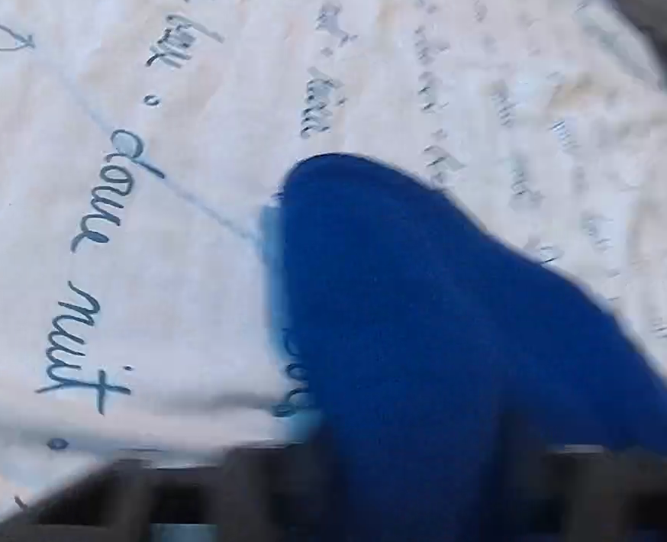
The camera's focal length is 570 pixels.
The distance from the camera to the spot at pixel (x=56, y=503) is 0.08 m.
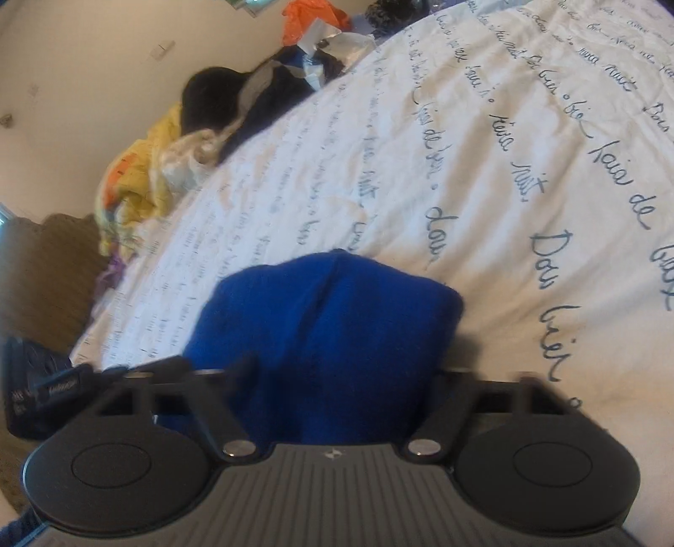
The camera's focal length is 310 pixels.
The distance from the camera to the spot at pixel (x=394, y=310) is 0.13 m.
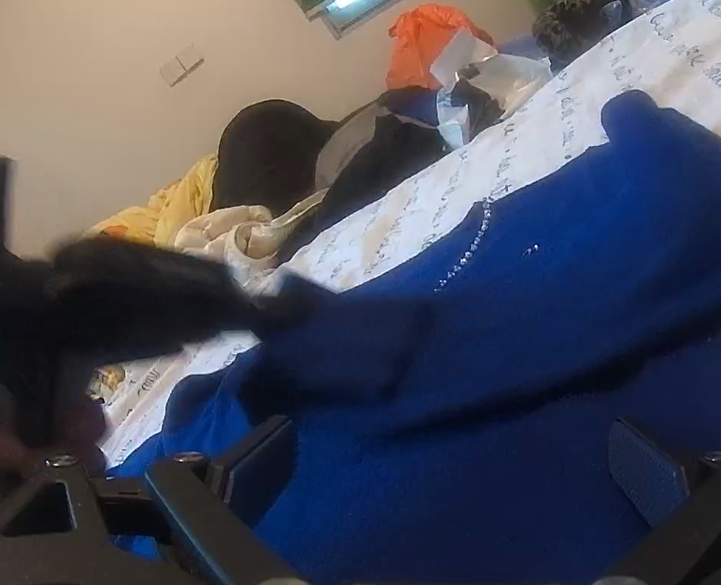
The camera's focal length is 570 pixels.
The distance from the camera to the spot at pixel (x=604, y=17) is 0.85 m.
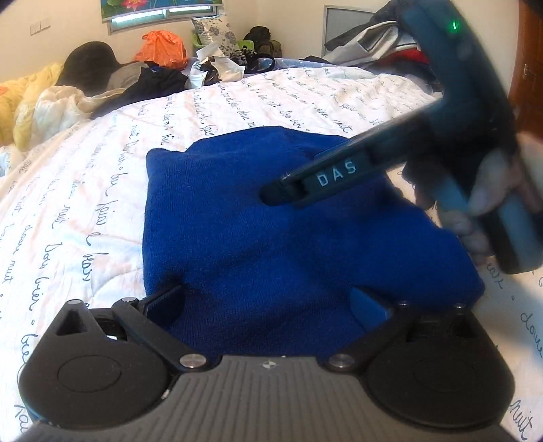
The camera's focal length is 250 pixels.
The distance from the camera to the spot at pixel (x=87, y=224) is 0.21 m.
